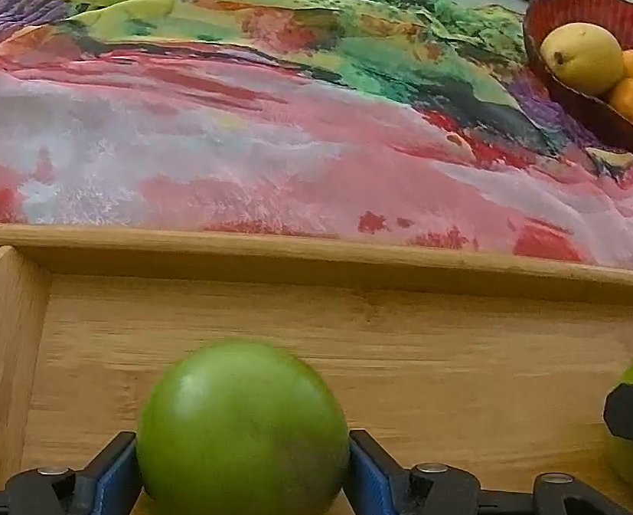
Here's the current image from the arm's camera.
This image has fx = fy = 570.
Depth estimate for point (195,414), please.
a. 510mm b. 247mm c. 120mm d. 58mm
c. 120mm
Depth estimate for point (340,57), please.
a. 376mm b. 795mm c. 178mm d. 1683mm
a. 376mm
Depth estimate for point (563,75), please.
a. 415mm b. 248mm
a. 415mm
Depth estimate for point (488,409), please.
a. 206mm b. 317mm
a. 206mm
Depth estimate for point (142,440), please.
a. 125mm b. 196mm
a. 125mm
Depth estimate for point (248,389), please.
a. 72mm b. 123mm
b. 123mm
